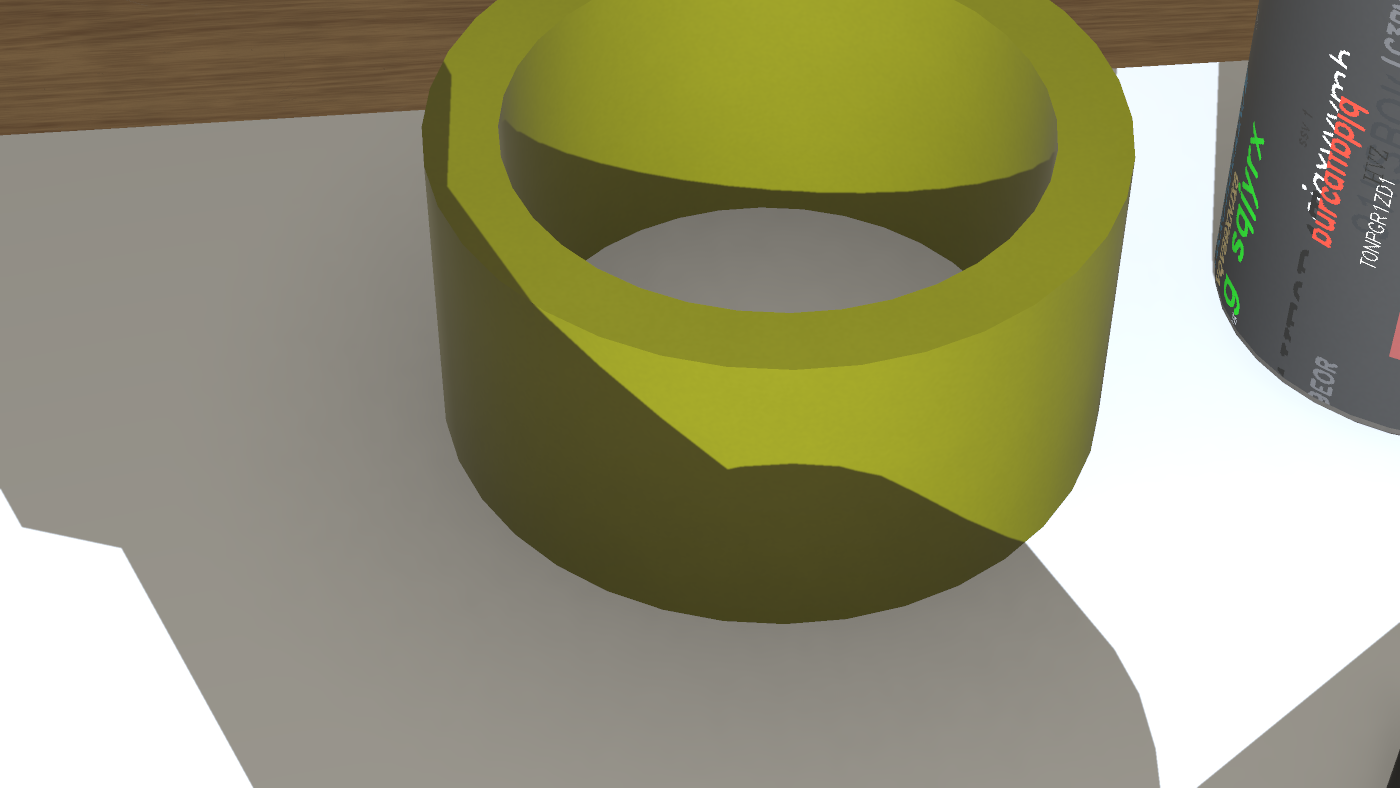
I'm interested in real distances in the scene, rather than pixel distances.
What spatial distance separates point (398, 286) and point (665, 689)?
0.089 metres

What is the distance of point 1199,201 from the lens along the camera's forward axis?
445mm

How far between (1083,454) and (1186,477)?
15 mm

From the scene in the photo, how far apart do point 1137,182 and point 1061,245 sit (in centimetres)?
8.7

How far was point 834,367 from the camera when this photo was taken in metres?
0.349

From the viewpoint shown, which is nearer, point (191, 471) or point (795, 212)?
point (191, 471)

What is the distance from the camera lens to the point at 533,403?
370mm

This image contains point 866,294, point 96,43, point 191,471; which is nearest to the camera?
point 191,471

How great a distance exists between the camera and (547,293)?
35.8 centimetres

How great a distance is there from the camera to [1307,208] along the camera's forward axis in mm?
389

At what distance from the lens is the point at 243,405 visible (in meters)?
0.412

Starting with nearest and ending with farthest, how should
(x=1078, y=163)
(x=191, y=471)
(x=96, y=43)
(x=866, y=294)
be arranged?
(x=1078, y=163), (x=191, y=471), (x=866, y=294), (x=96, y=43)

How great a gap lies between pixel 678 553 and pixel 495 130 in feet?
0.205

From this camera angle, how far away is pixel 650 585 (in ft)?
1.251

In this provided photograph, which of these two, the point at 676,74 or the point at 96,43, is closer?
the point at 676,74

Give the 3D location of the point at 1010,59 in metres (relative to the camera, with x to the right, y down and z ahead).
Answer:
(0.044, -0.047, 0.398)

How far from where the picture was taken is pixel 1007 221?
0.415m

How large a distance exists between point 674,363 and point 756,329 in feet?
0.038

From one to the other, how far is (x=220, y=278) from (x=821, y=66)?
0.097 m

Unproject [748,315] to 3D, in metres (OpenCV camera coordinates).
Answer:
(0.006, -0.010, 0.355)

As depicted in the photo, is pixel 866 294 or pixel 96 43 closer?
pixel 866 294

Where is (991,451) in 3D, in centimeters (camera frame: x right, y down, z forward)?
(3.8, 0.8, 37.1)

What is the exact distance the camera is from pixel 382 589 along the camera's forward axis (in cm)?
38.6
